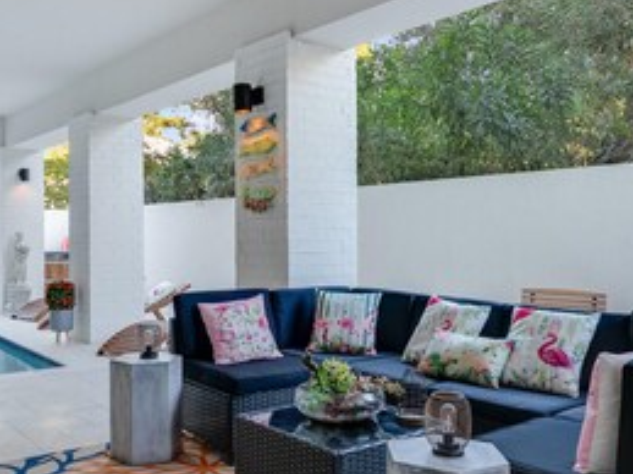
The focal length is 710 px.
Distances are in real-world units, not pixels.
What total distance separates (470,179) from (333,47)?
1.91 metres

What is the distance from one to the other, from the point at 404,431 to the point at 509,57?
5.20m

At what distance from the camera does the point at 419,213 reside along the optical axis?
22.3 feet

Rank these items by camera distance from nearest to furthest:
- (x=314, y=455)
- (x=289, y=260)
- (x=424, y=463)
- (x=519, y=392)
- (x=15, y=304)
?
(x=424, y=463), (x=314, y=455), (x=519, y=392), (x=289, y=260), (x=15, y=304)

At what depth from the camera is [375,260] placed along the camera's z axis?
722cm

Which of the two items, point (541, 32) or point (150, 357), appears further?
point (541, 32)

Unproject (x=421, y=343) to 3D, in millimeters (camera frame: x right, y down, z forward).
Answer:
(609, 628, 4255)

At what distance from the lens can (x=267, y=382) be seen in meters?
3.92

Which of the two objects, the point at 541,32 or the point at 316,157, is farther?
the point at 541,32

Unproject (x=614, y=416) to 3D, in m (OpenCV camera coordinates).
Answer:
(0.93, 0.56, 2.30)

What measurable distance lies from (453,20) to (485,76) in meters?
0.81

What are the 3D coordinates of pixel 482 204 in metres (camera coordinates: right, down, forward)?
(1.43, -0.29, 6.30)

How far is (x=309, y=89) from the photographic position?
509cm

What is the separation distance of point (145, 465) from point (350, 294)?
69.1 inches

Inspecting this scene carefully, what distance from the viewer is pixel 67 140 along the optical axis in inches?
355

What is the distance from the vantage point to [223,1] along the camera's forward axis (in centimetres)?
550

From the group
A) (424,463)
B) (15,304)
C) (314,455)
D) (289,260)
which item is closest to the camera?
(424,463)

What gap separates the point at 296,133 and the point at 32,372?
3.32m

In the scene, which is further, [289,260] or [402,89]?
[402,89]

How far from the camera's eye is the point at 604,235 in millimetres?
5474

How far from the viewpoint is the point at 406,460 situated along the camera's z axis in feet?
7.12

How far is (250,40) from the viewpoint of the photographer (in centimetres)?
532

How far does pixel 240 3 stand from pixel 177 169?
8.01m
